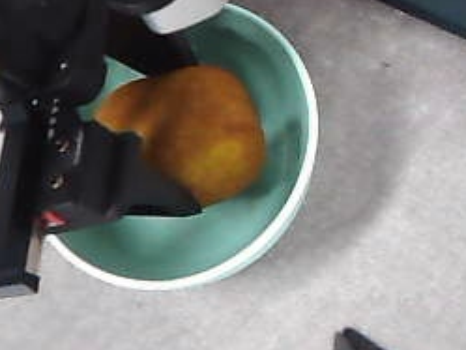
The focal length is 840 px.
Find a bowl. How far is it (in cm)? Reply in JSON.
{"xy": [141, 253], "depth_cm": 34.7}
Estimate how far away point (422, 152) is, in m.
0.343
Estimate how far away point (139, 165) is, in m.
0.272
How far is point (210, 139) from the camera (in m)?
0.301
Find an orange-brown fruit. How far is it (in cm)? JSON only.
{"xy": [195, 116], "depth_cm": 30.2}
